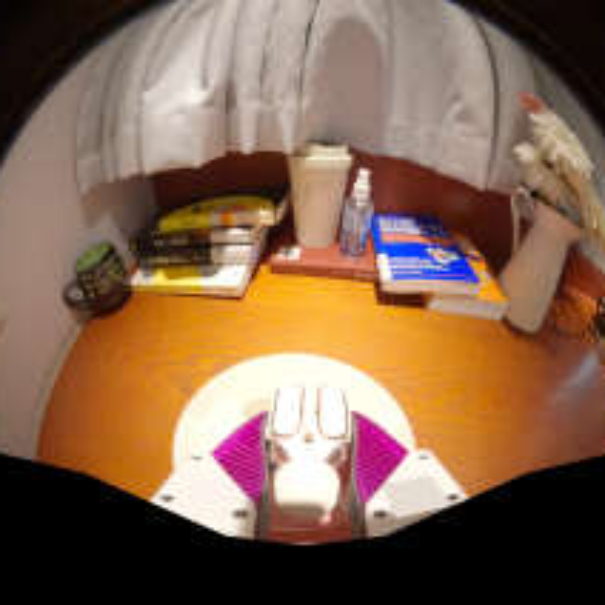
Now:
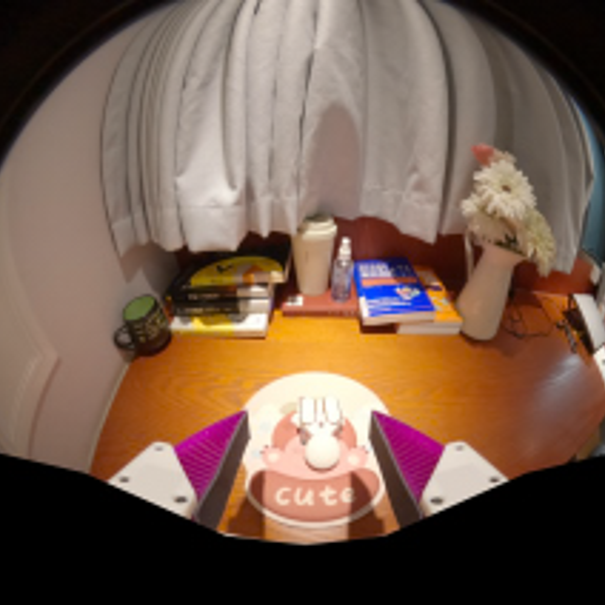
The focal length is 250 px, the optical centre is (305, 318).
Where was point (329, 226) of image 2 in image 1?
[342, 153]
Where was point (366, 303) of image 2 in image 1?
[388, 262]
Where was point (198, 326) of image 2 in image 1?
[160, 281]
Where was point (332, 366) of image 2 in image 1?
[332, 347]
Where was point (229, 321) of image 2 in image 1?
[199, 274]
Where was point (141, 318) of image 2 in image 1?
[90, 268]
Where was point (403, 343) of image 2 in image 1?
[433, 324]
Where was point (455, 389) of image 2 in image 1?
[498, 396]
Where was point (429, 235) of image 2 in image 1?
[478, 177]
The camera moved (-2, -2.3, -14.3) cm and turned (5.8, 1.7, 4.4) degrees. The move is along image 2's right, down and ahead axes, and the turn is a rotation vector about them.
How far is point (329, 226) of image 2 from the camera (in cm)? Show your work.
Match in image 1: (342, 153)
Lens distortion: too large to triangulate
Depth ≈ 44.6 cm
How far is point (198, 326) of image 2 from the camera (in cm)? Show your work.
Match in image 1: (160, 281)
Lens distortion: too large to triangulate
Depth ≈ 48.1 cm
